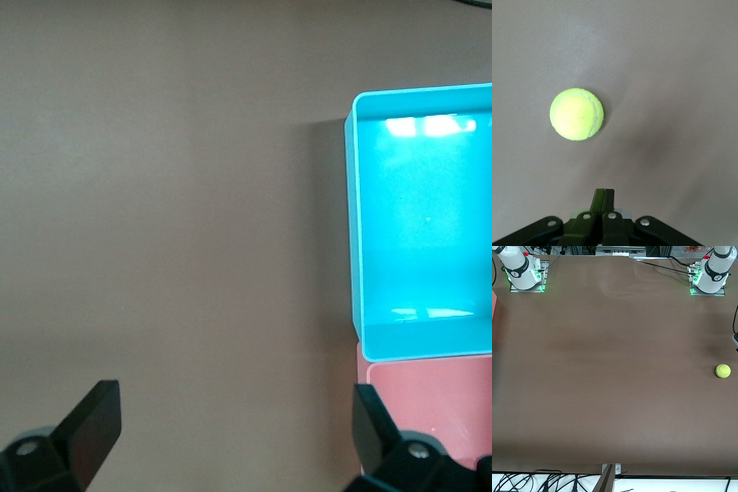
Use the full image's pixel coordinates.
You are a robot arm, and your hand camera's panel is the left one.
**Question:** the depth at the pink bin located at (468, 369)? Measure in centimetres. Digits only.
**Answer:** 57.6

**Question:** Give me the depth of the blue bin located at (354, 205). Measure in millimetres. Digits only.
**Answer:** 501

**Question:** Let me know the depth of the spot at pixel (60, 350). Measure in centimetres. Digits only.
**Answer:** 61.1

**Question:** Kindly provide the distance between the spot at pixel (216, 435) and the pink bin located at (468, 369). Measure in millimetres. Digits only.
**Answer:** 399

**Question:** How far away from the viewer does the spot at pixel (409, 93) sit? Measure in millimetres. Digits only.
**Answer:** 433

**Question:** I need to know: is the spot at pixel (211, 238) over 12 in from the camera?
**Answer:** Yes.

